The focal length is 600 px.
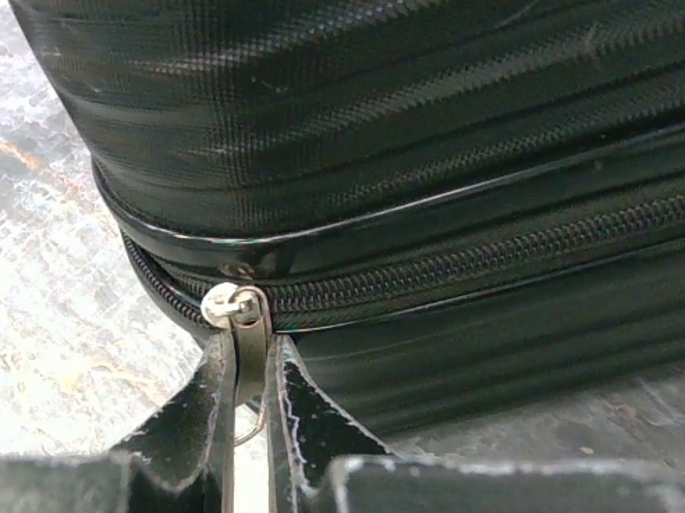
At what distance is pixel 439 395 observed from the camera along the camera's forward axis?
0.718 feet

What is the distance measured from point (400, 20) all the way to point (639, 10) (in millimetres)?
53

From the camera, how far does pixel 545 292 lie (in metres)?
0.187

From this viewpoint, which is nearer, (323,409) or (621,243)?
(323,409)

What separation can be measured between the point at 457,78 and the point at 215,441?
98mm

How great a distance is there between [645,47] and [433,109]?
0.159 ft

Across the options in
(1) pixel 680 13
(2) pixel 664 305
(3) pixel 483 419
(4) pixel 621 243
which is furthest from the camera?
(3) pixel 483 419

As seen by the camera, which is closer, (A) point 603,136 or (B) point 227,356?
(B) point 227,356

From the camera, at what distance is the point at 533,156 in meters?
0.157

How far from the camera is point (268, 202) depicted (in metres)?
0.150

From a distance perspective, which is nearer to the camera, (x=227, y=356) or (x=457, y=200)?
(x=227, y=356)

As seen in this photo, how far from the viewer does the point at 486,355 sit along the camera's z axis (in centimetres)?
20.5

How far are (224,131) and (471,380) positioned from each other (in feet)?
0.425

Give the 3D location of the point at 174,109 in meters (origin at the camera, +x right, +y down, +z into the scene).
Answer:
(-0.036, -0.032, 0.128)

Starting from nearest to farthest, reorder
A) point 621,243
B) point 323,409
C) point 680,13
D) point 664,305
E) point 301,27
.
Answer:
1. point 323,409
2. point 301,27
3. point 680,13
4. point 621,243
5. point 664,305

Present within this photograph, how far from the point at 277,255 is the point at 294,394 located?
2.54 inches

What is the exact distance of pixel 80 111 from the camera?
0.136 meters

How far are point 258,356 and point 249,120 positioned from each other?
0.052m

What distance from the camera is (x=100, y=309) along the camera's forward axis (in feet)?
0.992

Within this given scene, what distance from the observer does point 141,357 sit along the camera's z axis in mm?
280

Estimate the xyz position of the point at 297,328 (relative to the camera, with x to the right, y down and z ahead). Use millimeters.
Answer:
(-13, 21, 171)

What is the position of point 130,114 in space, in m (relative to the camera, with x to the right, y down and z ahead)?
(-0.048, -0.032, 0.131)

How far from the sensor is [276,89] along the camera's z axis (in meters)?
0.128
